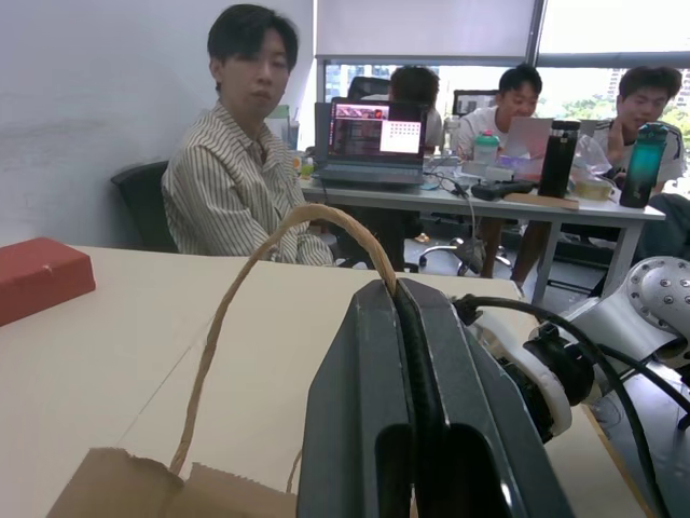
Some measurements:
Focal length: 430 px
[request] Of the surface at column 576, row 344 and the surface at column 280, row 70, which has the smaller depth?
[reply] The surface at column 576, row 344
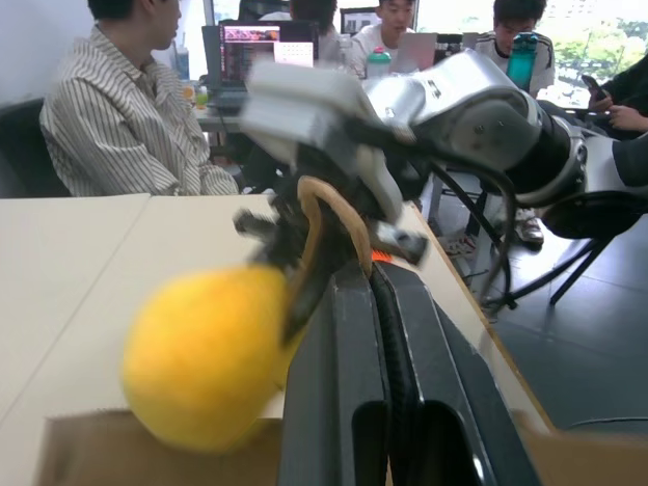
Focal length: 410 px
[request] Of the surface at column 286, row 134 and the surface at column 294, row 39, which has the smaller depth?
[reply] The surface at column 286, row 134
